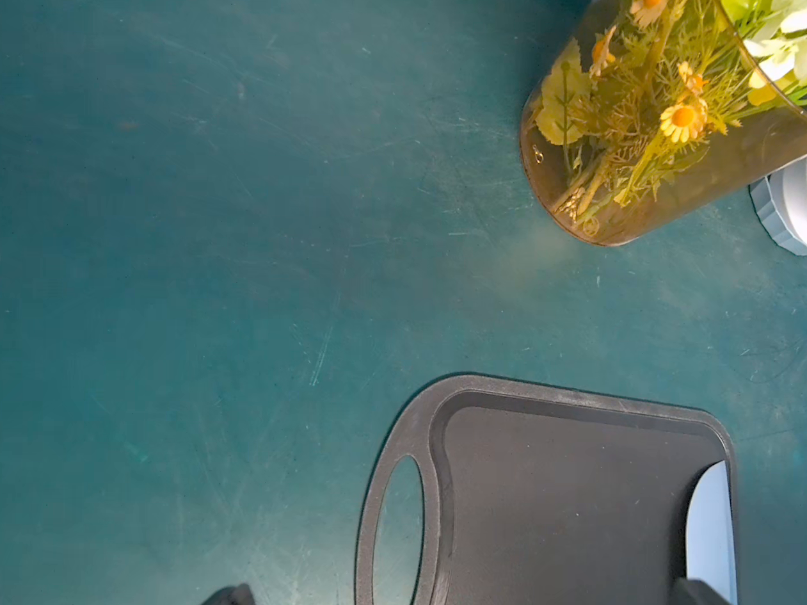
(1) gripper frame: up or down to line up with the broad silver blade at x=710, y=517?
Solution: Down
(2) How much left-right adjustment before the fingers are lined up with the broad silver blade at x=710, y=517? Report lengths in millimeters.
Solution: 199 mm right
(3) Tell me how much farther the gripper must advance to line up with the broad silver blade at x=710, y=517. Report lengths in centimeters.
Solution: About 19.0 cm
